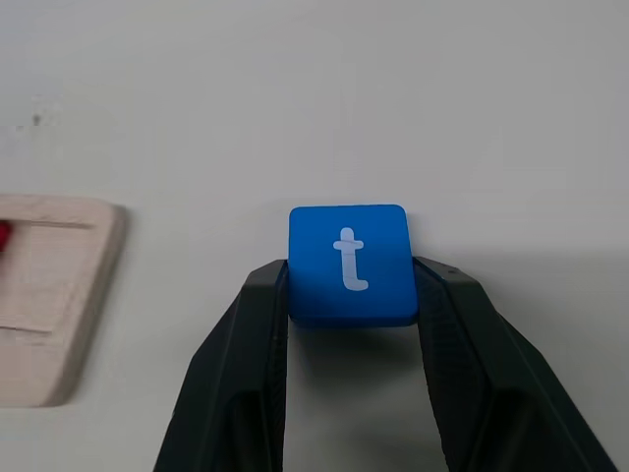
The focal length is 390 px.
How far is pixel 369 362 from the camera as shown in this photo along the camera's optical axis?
0.097m

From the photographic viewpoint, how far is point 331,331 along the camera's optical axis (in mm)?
102

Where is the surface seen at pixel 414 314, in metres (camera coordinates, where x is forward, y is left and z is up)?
(0.088, -0.024, -0.017)

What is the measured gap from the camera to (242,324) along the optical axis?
6.9 centimetres

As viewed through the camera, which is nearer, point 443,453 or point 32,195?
point 443,453

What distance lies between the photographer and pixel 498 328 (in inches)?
2.60

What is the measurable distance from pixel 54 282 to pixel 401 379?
0.099 meters

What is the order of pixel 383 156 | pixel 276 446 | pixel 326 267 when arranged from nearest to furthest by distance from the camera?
1. pixel 276 446
2. pixel 326 267
3. pixel 383 156

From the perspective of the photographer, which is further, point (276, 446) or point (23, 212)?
point (23, 212)

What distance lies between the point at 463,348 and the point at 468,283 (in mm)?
15

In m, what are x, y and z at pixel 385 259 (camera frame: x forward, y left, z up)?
(0.094, -0.019, -0.005)

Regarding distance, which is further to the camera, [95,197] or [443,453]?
[95,197]

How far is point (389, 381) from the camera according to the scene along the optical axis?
9.4 cm

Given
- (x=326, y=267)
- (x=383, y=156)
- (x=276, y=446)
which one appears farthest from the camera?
(x=383, y=156)

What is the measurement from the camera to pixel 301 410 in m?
0.090

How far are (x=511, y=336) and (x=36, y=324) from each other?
11.6 centimetres

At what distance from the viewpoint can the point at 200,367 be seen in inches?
2.51

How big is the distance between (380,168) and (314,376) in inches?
2.46

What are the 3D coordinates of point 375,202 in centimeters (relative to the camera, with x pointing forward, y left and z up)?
(11.3, -1.9, 1.0)

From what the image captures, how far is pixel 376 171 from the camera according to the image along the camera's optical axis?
0.117 m

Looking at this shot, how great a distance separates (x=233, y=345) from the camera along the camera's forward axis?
0.065 metres

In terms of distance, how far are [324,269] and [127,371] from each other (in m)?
0.058

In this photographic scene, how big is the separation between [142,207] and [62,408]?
5.9 centimetres
